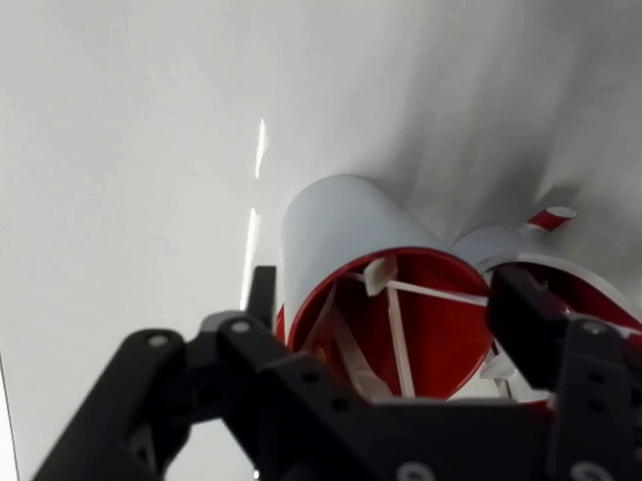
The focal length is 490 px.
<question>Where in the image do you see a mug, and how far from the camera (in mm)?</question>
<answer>x=338, y=216, 221mm</answer>
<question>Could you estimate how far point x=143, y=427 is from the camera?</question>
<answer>About 87mm</answer>
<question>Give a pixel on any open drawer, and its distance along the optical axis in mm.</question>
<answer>The camera can't see the open drawer from here.</answer>
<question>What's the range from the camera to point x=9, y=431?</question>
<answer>About 335mm</answer>
